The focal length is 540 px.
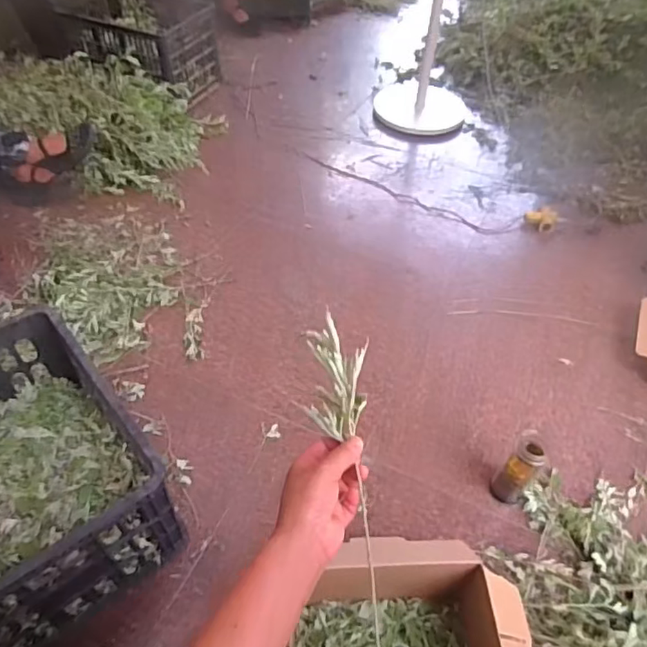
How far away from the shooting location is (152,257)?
55.21 inches

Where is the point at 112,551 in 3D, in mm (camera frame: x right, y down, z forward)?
(-317, 344, 813)

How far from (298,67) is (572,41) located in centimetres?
103.6

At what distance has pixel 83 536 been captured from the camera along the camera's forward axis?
0.74 meters

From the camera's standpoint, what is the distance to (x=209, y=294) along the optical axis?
133.7 cm

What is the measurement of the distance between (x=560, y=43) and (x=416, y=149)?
78.6 centimetres

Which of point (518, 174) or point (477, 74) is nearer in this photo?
point (518, 174)

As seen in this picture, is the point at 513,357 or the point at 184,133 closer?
the point at 513,357

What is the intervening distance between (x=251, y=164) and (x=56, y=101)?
0.57 meters

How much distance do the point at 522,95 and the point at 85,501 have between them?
1.95m

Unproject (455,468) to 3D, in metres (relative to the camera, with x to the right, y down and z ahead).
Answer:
(0.266, 0.291, 1.070)

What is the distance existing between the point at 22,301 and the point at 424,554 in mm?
1029

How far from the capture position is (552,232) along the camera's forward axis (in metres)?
1.59

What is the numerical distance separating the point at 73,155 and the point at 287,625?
1451mm

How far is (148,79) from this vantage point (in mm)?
1714

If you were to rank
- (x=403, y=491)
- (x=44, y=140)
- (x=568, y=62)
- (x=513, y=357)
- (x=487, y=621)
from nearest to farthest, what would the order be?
(x=487, y=621)
(x=403, y=491)
(x=513, y=357)
(x=44, y=140)
(x=568, y=62)

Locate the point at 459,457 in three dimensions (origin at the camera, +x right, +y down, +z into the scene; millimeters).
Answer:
(278, 274, 1090)

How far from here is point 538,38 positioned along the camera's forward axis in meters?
2.11

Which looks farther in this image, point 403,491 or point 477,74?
point 477,74

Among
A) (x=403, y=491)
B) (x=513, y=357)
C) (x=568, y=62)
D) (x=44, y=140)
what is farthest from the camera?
(x=568, y=62)

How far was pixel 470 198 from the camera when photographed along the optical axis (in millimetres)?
1690

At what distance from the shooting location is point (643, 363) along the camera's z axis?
4.178 ft

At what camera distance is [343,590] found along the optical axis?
2.844 ft
